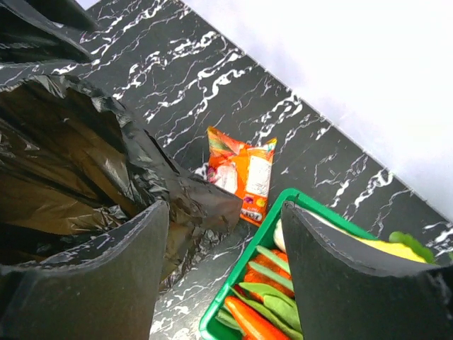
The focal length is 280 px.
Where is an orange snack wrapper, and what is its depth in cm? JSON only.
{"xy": [239, 169], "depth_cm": 44.7}
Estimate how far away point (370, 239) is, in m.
0.388
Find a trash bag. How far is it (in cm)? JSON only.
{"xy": [82, 169], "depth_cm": 36.7}
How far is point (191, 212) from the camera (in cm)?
21.7
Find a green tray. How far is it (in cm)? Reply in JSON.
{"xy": [213, 329], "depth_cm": 38.4}
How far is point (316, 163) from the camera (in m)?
0.500
